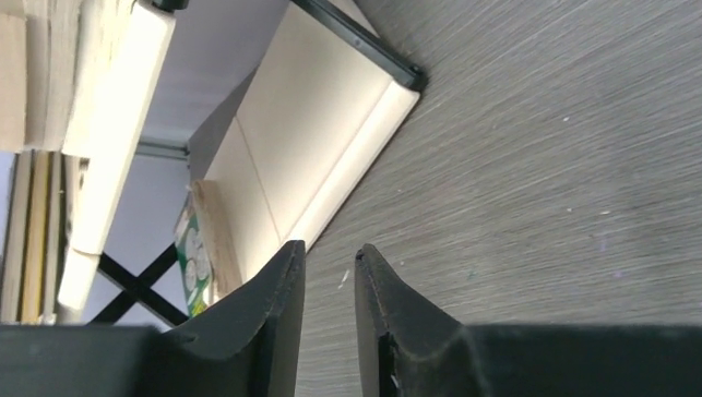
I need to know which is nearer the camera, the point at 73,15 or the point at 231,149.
point at 73,15

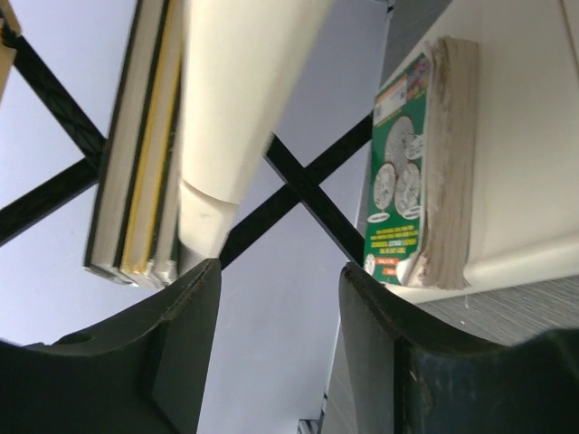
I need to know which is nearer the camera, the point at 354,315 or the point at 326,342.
point at 354,315

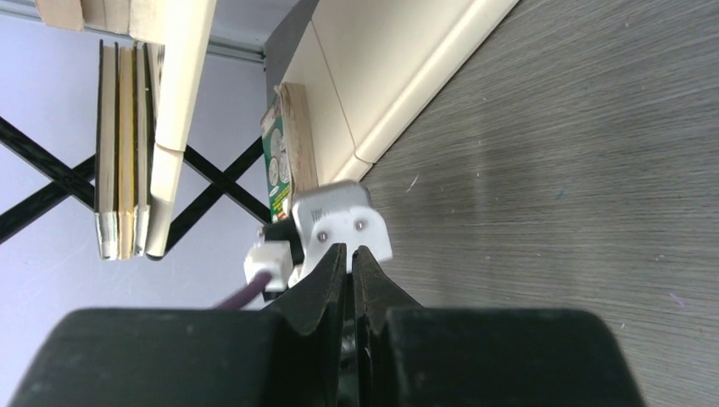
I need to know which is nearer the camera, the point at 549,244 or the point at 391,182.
point at 549,244

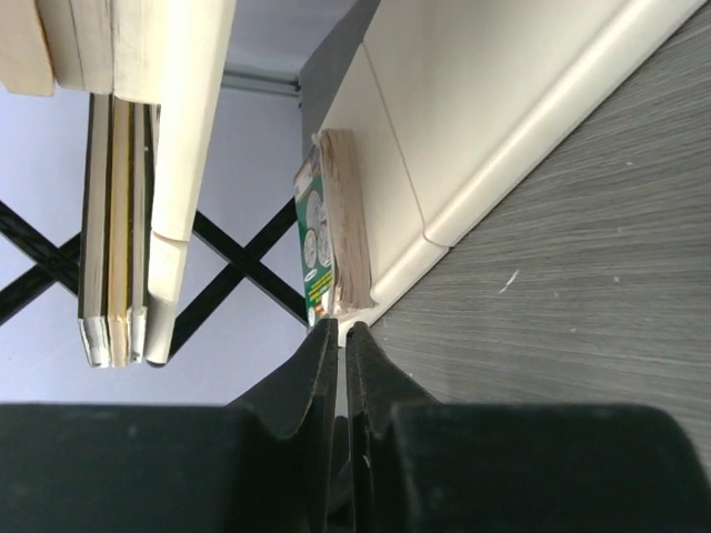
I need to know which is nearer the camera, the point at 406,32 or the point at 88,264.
point at 88,264

